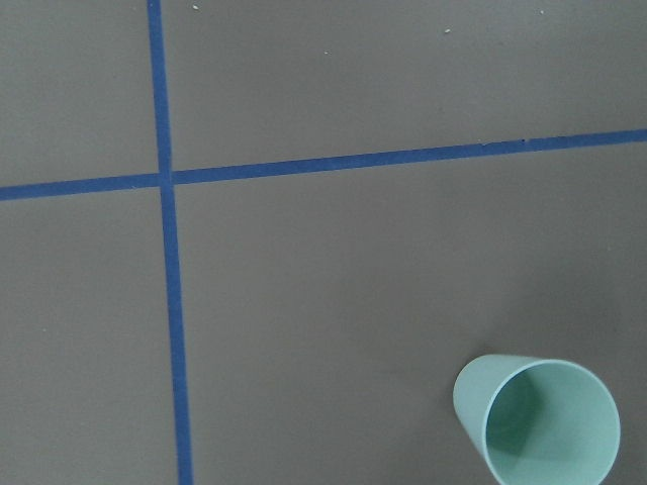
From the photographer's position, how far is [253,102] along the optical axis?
0.344m

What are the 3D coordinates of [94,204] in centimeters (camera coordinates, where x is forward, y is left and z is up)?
(33.3, 16.2, 2.8)

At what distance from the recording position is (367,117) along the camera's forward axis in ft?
1.142

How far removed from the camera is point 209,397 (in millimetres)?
328

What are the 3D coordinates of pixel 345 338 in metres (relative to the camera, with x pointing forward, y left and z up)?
(0.335, -0.016, -0.068)

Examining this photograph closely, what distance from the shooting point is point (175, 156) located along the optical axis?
0.339 meters

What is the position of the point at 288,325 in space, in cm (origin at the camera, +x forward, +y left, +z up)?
(33.4, 2.5, -5.8)

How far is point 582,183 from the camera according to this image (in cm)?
35.3

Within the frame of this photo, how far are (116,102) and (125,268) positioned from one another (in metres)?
0.120

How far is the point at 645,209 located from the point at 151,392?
15.22 inches

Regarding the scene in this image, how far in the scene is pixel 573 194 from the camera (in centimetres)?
35.2

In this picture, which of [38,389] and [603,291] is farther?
[603,291]

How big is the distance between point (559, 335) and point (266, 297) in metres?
0.216

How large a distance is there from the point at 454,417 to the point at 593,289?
0.141 metres

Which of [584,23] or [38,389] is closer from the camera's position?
[38,389]

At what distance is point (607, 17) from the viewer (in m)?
0.363

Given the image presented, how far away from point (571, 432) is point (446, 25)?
298 mm

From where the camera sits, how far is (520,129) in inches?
13.91

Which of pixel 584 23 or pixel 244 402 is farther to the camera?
pixel 584 23

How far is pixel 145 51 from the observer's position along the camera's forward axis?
343mm

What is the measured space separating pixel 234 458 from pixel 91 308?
0.144 metres
